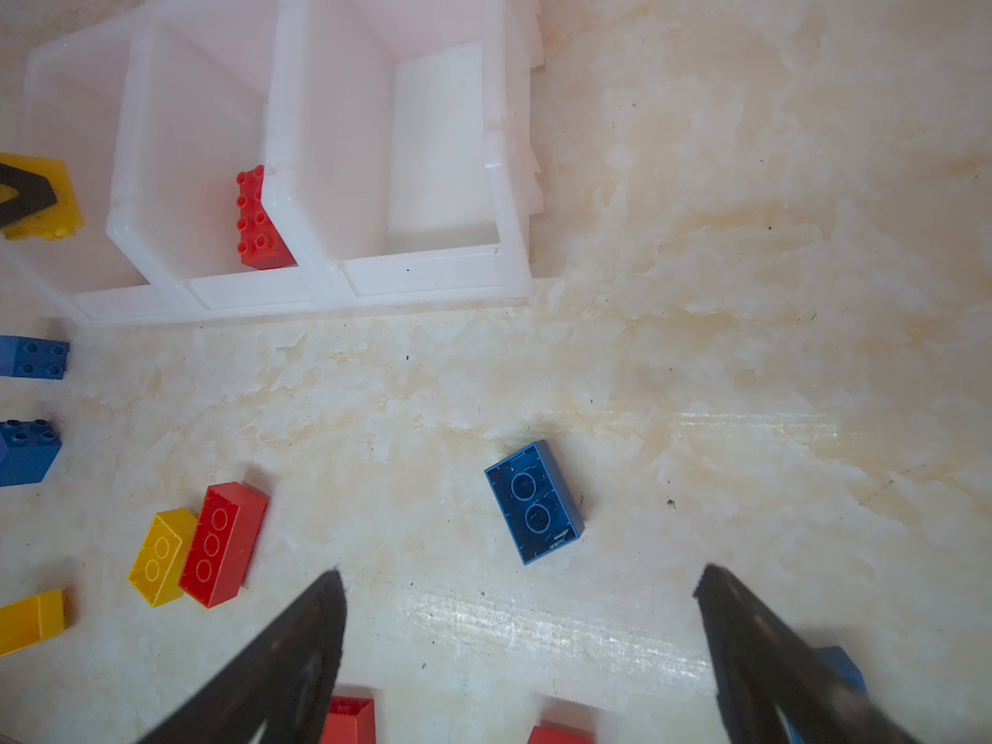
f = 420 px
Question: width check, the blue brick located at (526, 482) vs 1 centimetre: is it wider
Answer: yes

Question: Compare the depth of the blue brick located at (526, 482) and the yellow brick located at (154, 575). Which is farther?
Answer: yellow brick

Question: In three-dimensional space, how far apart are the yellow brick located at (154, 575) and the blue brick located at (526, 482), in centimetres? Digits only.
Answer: 27.2

